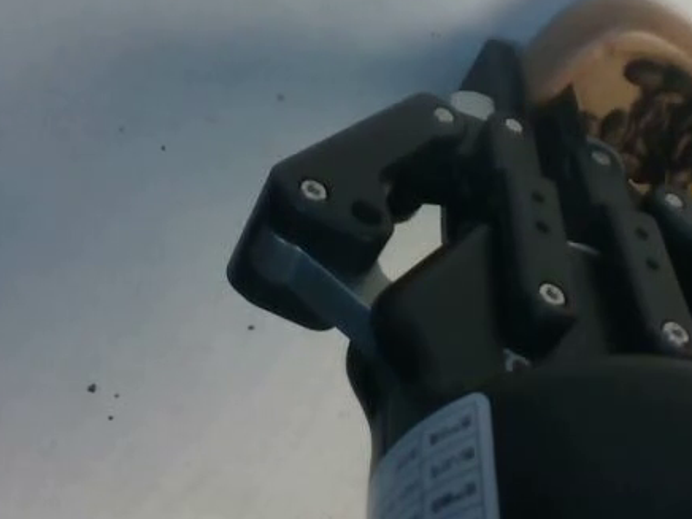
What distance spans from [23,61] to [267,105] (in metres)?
0.06

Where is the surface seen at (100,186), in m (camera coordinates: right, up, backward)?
(-0.071, 0.021, -0.285)

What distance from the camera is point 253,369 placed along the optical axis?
34.1 cm

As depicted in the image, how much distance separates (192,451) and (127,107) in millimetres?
154

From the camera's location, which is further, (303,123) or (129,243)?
(129,243)

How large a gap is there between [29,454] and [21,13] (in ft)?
0.60

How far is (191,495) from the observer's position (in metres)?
0.39

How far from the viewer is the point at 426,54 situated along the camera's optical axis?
261 mm

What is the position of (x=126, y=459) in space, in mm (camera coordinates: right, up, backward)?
(-82, -75, -371)

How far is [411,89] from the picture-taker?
268 mm

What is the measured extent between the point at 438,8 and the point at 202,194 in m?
0.09

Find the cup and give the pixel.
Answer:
[680,121]

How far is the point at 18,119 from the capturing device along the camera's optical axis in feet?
0.88

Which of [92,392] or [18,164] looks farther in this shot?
[92,392]

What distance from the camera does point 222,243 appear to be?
302 millimetres

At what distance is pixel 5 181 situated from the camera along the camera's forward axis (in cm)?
28.2

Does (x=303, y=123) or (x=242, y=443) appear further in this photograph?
(x=242, y=443)

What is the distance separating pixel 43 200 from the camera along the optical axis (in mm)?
287
